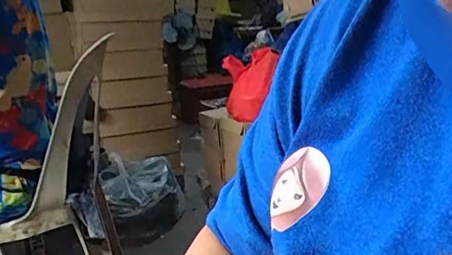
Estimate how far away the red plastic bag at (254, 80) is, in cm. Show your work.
Opposite edges: (263, 47), (239, 122)
Actual size: about 21.5 cm
Size in the image = sqrt((263 - 239)^2 + (122 - 47)^2) = 79 px
Focal length: about 440 px
Depth = focal length * actual size / size in the image = 440 * 21.5 / 79 = 119.7 cm
